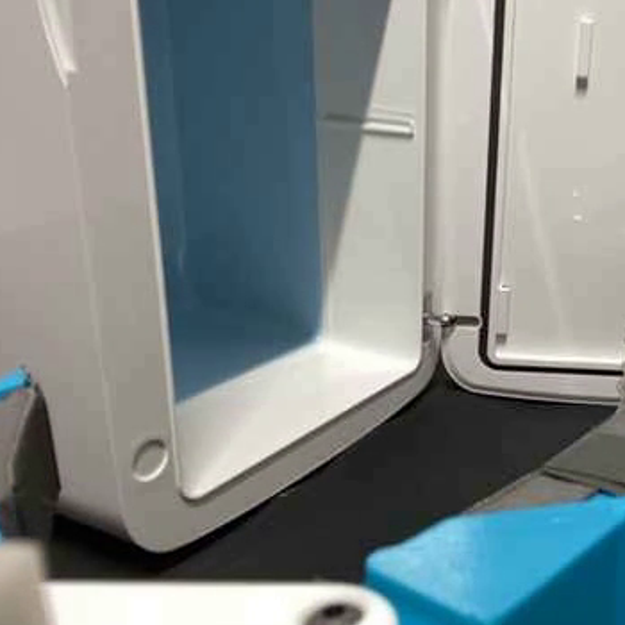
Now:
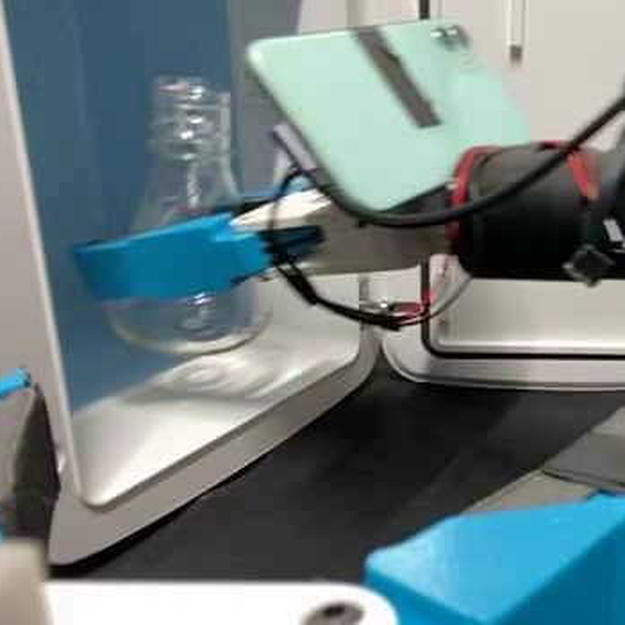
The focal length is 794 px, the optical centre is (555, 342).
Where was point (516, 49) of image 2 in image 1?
[583, 80]
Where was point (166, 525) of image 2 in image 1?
[248, 520]
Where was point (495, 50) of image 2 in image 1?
[563, 81]
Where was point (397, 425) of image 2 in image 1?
[456, 434]
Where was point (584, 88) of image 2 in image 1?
out of view
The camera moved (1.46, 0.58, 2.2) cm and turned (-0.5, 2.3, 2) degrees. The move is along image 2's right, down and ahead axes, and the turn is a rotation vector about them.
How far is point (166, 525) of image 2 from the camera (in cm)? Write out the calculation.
In image 1: (248, 520)
Lens distortion: too large to triangulate
Estimated depth ≈ 38.4 cm
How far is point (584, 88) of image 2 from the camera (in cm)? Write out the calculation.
In image 1: out of view, so can't triangulate
Estimated depth ≈ 49.7 cm
